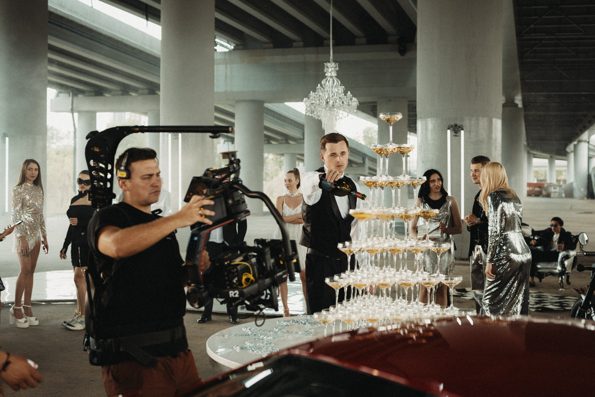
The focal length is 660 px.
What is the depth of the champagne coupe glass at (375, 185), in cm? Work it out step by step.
Endpoints: (376, 175), (376, 207)
True size ~ 16.1 cm
Apparent size = 207 - 175 = 32 px
Depth = focal length * true size / apparent size = 660 * 16.1 / 32 = 332.1 cm
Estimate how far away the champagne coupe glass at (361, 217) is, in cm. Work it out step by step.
Endpoints: (361, 208), (361, 238)
True size ~ 13.6 cm
Apparent size = 238 - 208 = 30 px
Depth = focal length * true size / apparent size = 660 * 13.6 / 30 = 299.2 cm
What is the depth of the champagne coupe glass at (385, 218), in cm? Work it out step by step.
Endpoints: (389, 208), (383, 238)
True size ~ 14.9 cm
Apparent size = sqrt((389 - 383)**2 + (238 - 208)**2) = 31 px
Depth = focal length * true size / apparent size = 660 * 14.9 / 31 = 317.2 cm
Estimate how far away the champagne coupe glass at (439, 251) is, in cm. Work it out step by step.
Endpoints: (439, 242), (439, 273)
True size ~ 14.7 cm
Apparent size = 273 - 242 = 31 px
Depth = focal length * true size / apparent size = 660 * 14.7 / 31 = 313.0 cm
